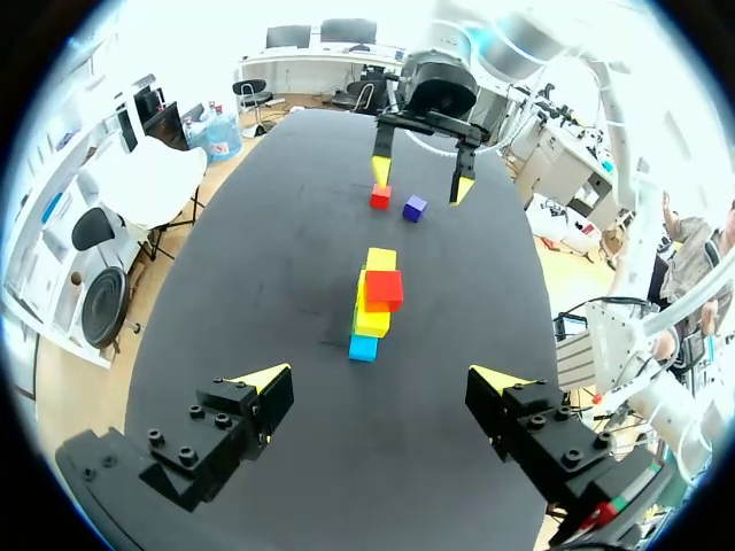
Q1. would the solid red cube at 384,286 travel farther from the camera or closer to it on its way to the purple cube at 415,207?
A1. farther

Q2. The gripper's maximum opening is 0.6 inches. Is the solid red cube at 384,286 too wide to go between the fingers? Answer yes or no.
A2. yes

